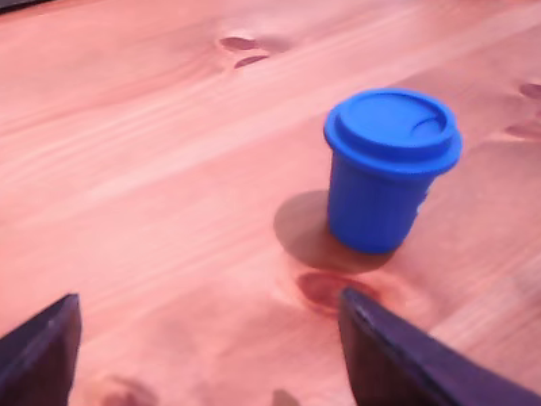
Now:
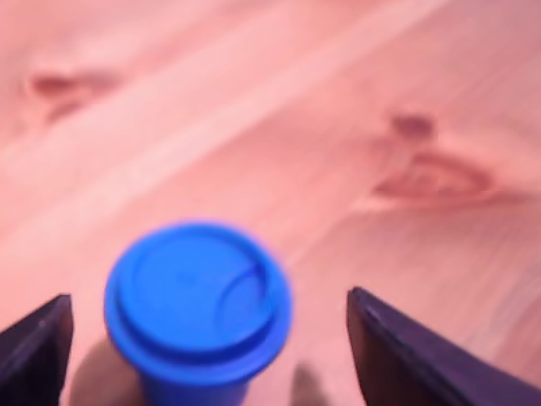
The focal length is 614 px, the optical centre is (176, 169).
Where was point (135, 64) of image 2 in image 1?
[302, 34]
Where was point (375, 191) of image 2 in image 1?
[507, 129]
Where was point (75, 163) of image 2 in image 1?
[260, 92]
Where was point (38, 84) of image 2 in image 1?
[227, 42]
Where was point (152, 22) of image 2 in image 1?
[312, 8]
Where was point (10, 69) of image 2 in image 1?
[203, 31]
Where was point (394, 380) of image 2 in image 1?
on the gripper
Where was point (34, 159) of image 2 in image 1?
[229, 87]
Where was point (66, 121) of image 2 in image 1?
[251, 66]
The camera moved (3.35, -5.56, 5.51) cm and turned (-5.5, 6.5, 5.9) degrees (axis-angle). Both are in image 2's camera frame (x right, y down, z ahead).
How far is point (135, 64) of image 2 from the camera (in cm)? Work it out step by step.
In image 1: (302, 34)
Lens distortion: small
Without the rotation = (302, 34) rotated by (5.5, -6.5, -5.9) degrees = (216, -36)
Disparity in y = -36 − 64 = -100 px
Pixels from centre = -36 − 169 = -205 px
Depth = (focal length × move down − pixels from centre × move ahead) ÷ disparity = (614 × (-5.56) − (-205) × 5.51) ÷ (-100) = (-3413.84 − (-1129.55)) ÷ (-100) = -2284.29 ÷ (-100) = 22.8 cm
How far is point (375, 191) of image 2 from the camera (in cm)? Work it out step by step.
In image 1: (507, 129)
Lens distortion: small
Without the rotation = (507, 129) rotated by (5.5, -6.5, -5.9) degrees = (417, 44)
Disparity in y = 44 − 191 = -147 px
Pixels from centre = 44 − 169 = -125 px
Depth = (focal length × move down − pixels from centre × move ahead) ÷ disparity = (614 × (-5.56) − (-125) × 5.51) ÷ (-147) = (-3413.84 − (-688.75)) ÷ (-147) = -2725.09 ÷ (-147) = 18.5 cm
